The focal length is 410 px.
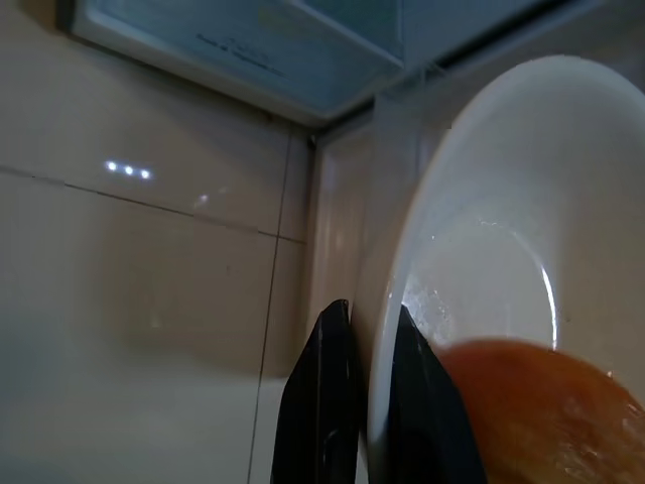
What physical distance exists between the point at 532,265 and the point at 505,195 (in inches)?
1.31

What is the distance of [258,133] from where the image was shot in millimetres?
872

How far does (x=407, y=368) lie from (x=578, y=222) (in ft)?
0.37

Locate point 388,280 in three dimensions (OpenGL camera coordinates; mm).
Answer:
(11, -8, -71)

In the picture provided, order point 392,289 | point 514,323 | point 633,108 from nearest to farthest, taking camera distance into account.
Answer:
point 392,289
point 633,108
point 514,323

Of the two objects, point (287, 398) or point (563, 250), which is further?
point (563, 250)

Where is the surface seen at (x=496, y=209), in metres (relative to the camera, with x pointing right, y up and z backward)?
(0.060, 0.010, -0.140)

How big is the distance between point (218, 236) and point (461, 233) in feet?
2.33

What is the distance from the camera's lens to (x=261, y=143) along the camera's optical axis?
0.87 meters

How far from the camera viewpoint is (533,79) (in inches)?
3.57

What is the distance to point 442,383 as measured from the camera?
0.07 m

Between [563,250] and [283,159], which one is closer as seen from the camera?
[563,250]

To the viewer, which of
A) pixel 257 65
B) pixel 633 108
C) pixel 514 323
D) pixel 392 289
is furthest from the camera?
pixel 257 65

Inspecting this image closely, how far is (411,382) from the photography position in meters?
0.07

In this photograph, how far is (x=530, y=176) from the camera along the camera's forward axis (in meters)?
0.14

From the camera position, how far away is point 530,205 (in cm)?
14.4

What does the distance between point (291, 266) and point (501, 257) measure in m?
0.74

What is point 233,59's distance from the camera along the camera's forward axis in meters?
0.74

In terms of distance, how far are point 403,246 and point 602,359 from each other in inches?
5.17

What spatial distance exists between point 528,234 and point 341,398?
112 mm

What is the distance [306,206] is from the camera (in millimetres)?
911

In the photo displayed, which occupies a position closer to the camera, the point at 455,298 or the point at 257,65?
the point at 455,298

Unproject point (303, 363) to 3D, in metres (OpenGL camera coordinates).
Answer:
(-0.004, -0.024, -0.077)
